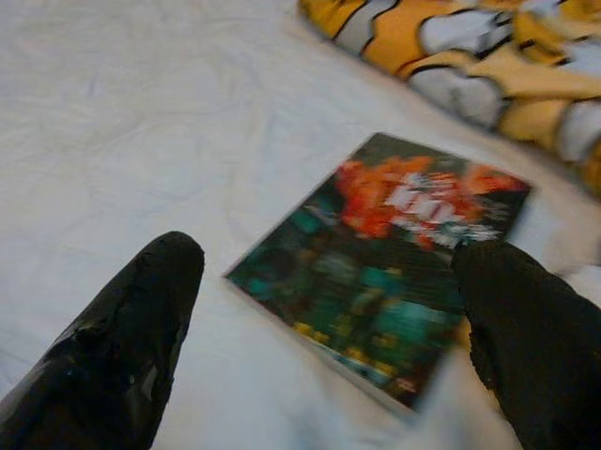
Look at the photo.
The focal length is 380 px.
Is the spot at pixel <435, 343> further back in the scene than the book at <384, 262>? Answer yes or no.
No

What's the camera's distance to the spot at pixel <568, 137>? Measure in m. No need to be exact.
0.30 m, roughly.

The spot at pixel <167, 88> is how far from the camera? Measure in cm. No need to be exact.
Estimated at 46 cm.

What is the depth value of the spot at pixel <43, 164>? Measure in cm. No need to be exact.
37 cm.

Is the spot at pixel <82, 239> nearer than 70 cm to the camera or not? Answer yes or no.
Yes

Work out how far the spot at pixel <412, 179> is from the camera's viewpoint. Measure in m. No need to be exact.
About 0.32 m.

